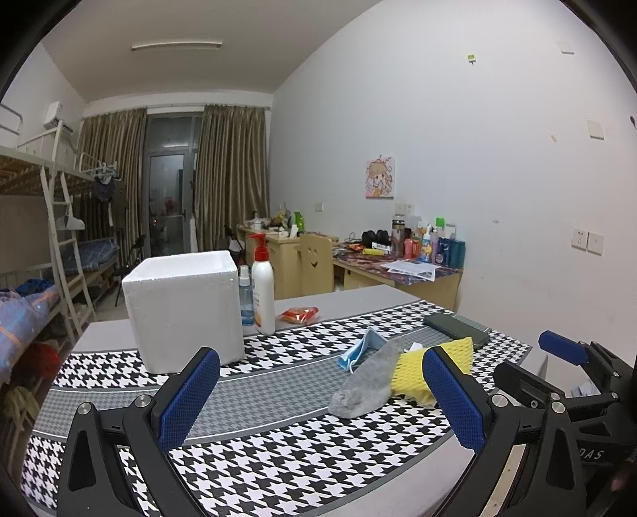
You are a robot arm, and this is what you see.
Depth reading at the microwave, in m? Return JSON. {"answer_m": null}
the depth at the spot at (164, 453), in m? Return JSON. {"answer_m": 0.04}
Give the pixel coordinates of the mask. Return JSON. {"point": [373, 339]}
